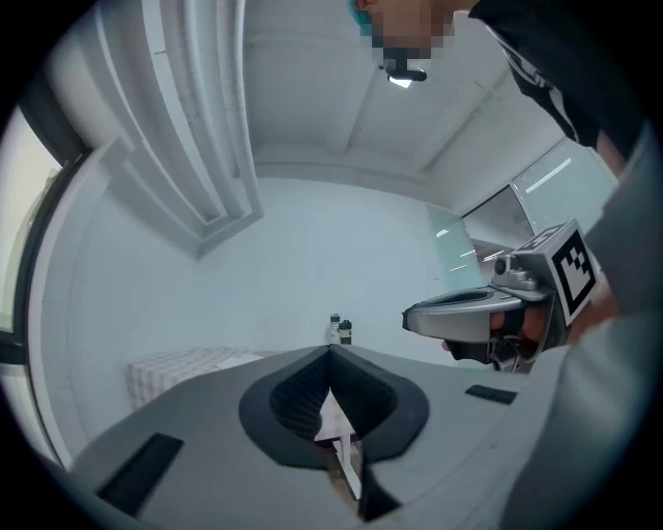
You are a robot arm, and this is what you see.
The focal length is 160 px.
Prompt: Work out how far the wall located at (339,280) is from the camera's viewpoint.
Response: About 130 cm

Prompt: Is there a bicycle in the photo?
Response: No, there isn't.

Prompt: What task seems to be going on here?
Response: A person seems to be using hand-held grippers near a table, perhaps to record a handling demonstration.

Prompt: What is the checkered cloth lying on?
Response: It is on a table.

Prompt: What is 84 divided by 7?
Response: It is 12.

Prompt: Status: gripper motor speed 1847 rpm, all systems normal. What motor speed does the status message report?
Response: The reported motor speed is 1847 rpm.

